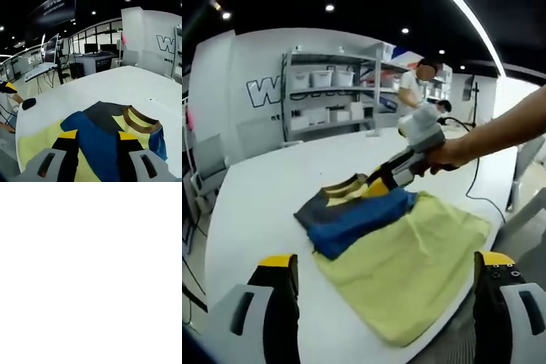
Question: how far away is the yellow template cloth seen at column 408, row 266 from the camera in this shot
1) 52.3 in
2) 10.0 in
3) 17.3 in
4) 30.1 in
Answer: 2

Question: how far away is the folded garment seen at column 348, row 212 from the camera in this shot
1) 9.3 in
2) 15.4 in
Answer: 2

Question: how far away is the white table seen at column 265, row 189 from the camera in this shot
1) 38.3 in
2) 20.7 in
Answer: 2

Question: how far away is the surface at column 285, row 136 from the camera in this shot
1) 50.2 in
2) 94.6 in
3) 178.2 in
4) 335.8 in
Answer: 2

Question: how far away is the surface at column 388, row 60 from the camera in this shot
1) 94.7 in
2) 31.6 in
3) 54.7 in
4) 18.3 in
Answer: 1

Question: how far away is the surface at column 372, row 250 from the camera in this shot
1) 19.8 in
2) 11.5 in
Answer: 2

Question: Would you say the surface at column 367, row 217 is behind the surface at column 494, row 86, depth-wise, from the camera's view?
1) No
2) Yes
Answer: 1

